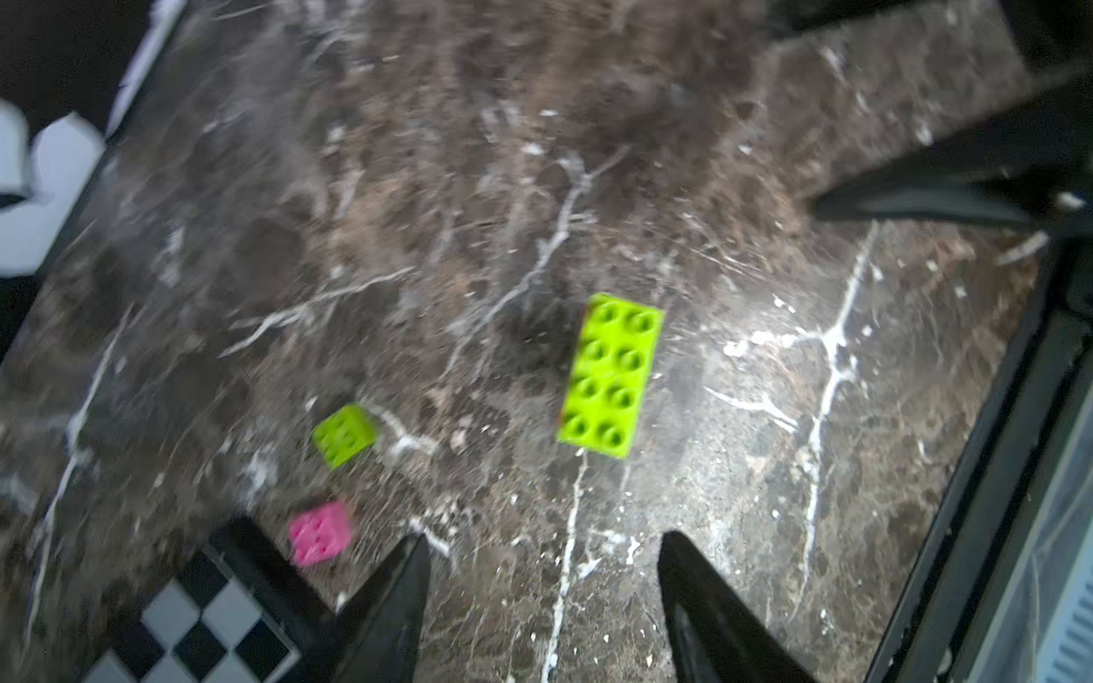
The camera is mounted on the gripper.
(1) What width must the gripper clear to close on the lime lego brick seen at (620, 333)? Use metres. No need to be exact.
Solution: about 0.03 metres
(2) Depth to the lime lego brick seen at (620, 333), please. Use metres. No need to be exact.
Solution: about 0.17 metres
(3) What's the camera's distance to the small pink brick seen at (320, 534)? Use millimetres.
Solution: about 278 millimetres
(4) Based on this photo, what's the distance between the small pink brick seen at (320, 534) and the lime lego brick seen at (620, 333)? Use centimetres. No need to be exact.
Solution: about 26 centimetres
